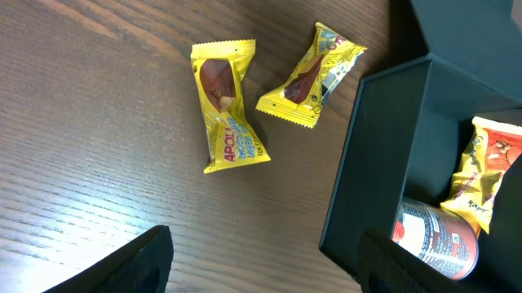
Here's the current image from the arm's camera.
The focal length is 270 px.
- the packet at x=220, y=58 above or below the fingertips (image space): above
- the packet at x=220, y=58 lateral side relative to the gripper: left
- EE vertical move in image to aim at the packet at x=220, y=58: up
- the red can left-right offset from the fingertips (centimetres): right by 14.2
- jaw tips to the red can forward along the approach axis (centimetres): 9.4
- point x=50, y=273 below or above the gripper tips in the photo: below
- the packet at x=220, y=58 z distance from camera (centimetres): 21.2
